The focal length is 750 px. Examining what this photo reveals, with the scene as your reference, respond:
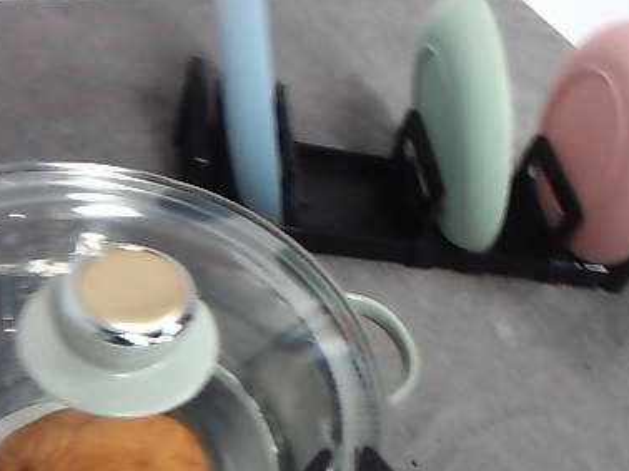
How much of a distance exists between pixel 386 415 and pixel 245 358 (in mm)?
110

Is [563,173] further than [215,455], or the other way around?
[563,173]

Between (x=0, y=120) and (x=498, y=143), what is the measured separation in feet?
1.208

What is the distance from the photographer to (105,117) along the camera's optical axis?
63.1 cm

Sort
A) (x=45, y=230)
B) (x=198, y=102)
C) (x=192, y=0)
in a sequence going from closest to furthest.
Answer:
(x=45, y=230) → (x=198, y=102) → (x=192, y=0)

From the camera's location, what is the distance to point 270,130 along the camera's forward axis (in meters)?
0.469

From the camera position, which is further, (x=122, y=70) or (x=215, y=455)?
(x=122, y=70)

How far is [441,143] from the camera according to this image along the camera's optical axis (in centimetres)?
56.3

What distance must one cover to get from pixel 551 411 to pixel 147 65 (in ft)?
1.493

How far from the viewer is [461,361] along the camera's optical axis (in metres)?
0.560

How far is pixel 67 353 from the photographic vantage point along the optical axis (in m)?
0.270

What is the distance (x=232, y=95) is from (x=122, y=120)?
20.5 cm

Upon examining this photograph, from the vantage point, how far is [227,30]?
1.487 ft

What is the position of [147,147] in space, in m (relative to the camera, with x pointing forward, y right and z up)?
(0.621, -0.133, 0.070)

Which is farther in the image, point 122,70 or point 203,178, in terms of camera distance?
point 122,70

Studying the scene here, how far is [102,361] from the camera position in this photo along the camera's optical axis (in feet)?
0.873

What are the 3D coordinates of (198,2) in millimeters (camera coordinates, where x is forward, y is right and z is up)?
(801, -117, 237)

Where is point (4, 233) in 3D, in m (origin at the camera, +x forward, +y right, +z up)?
(0.355, -0.141, 0.000)

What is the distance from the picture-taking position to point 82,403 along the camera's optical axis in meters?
0.264

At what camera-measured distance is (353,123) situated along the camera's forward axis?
0.737m

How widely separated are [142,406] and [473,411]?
31.9 centimetres

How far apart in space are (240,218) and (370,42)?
1.705 ft

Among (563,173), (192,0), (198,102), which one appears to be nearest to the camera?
(198,102)
